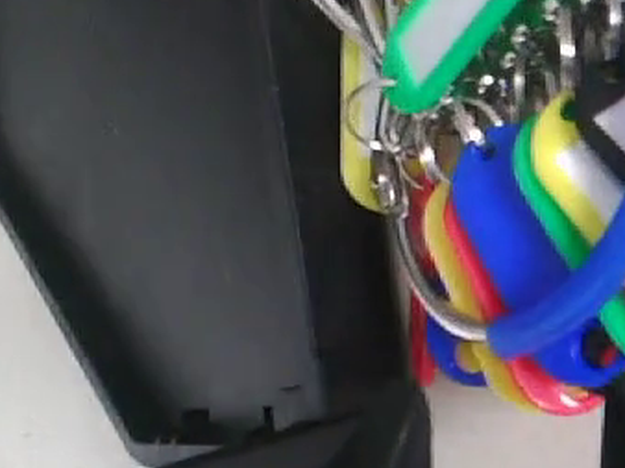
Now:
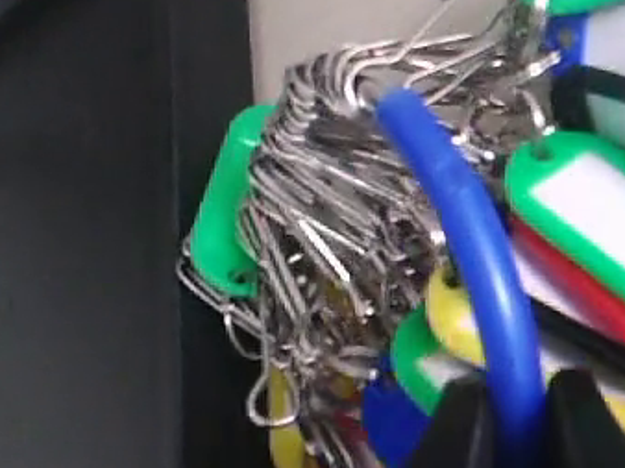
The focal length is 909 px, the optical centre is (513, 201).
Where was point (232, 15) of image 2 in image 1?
out of view
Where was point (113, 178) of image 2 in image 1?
out of view
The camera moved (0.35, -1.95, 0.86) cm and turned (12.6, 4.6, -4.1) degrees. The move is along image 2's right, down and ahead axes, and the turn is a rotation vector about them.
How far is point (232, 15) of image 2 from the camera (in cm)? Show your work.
Match in image 1: out of view, so can't triangulate
Depth ≈ 23.1 cm
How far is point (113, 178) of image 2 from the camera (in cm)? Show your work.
Match in image 1: out of view, so can't triangulate
Depth ≈ 24.8 cm
